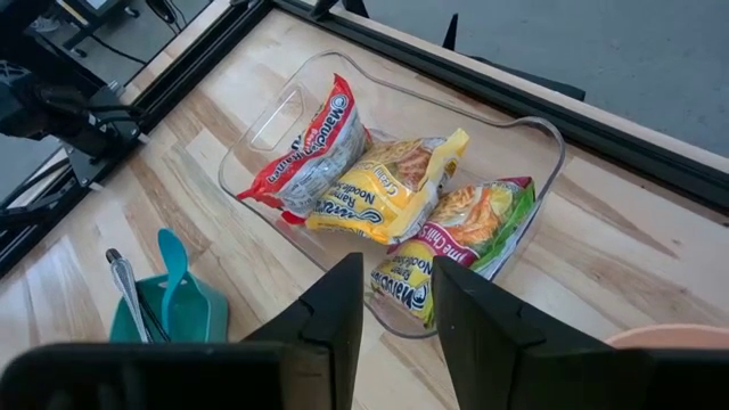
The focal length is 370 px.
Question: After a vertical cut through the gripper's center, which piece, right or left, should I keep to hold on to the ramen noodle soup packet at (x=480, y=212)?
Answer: right

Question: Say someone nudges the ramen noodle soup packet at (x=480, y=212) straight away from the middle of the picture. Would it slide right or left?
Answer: right

